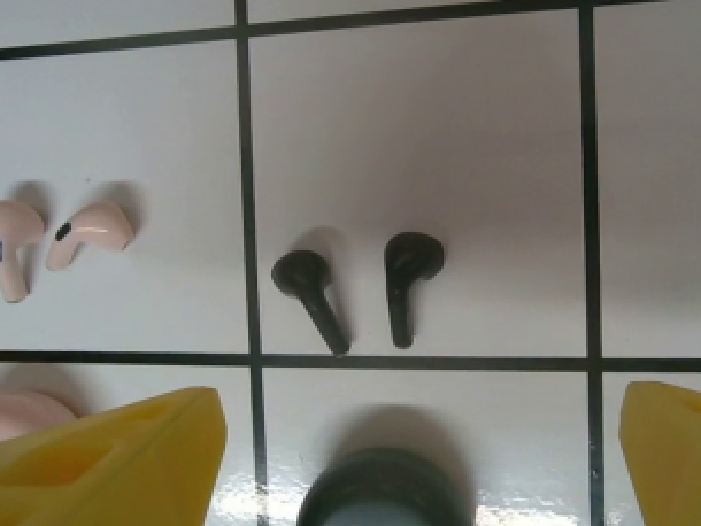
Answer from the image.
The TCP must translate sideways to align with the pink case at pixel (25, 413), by 0.118 m to the left.
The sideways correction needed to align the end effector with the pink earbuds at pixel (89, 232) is 0.098 m to the left.
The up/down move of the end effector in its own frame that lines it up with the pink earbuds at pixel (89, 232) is 0.003 m up.
